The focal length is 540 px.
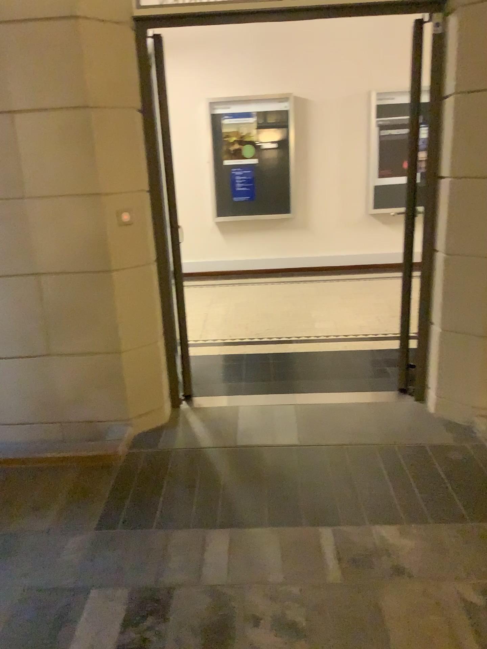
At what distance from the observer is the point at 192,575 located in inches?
77.1

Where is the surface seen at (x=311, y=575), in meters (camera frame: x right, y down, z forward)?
(0.25, 0.93, 1.93)

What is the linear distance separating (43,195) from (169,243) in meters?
0.75

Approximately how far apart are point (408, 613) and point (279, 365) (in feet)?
7.48

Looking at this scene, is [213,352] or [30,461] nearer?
[30,461]

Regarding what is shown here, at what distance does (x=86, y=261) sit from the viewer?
8.96ft

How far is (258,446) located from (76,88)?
1.97m

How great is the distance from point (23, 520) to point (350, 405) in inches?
73.5

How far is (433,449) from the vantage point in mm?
2719

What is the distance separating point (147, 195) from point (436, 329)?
1.73 m

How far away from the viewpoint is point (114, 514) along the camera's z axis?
7.58 ft

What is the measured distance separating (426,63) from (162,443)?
239 centimetres

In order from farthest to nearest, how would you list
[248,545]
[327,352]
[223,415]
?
1. [327,352]
2. [223,415]
3. [248,545]

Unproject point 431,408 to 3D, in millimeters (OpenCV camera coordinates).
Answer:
(1079, 519, 3072)

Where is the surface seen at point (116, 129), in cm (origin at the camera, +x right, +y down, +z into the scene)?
(-62, -92, 264)

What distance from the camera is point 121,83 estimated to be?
103 inches

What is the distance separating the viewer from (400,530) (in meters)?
2.14

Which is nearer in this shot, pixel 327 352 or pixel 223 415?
pixel 223 415

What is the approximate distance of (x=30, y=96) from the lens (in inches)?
98.7

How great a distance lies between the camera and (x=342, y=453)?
2.71 meters

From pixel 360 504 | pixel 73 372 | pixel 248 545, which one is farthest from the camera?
pixel 73 372

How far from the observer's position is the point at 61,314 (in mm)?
2816

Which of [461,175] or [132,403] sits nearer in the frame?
[461,175]
